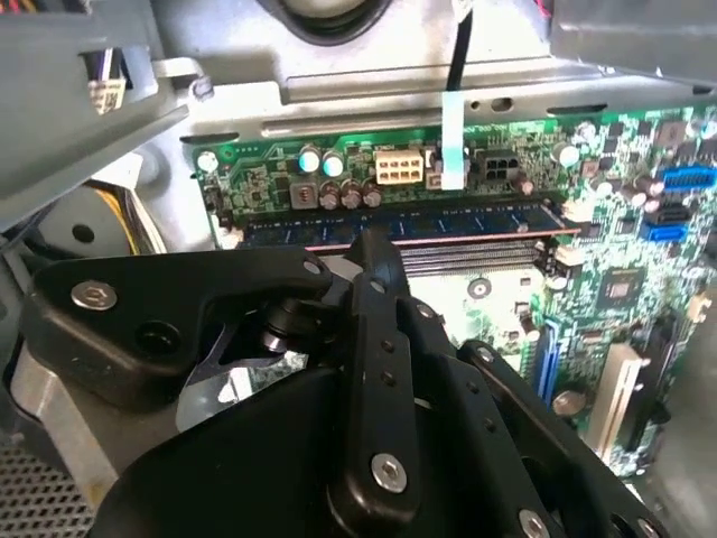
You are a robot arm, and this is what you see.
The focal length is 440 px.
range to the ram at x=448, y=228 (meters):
0.176
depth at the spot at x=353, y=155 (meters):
0.184
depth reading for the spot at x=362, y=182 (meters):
0.188
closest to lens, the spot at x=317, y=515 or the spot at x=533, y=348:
spot at x=317, y=515
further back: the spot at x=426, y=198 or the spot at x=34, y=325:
spot at x=426, y=198
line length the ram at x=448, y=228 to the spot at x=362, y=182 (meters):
0.042
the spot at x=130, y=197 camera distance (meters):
0.193
